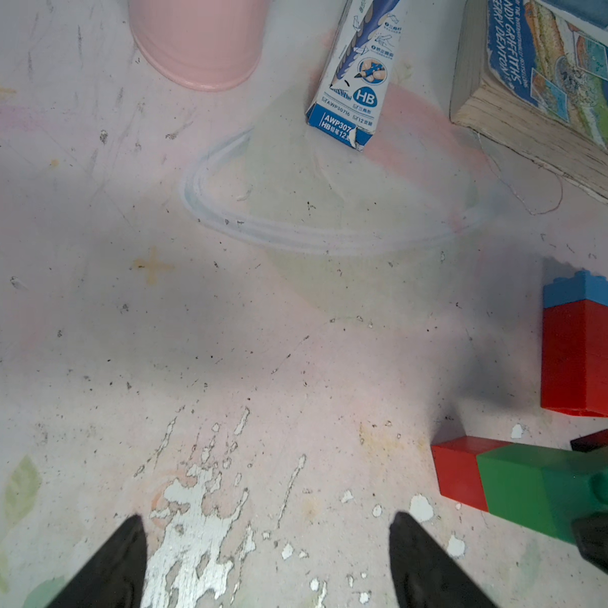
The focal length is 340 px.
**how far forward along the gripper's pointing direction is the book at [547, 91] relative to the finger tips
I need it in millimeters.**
265 millimeters

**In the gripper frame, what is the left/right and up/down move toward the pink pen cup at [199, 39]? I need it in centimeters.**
4 centimeters left and 14 centimeters up

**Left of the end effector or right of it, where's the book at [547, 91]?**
right

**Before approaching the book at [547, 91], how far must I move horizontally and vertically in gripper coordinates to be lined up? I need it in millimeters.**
227 millimeters right and 121 millimeters up

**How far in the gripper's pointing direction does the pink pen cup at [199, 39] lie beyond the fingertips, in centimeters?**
20 centimeters

